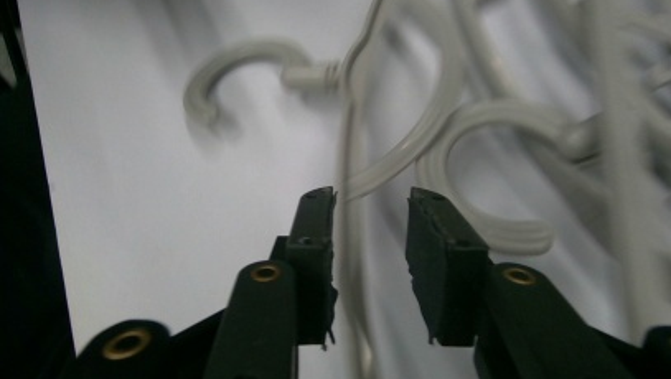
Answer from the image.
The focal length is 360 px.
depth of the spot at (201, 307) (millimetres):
154
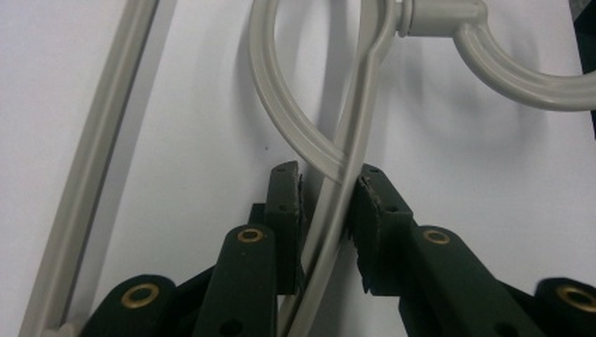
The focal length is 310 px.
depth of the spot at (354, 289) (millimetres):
108
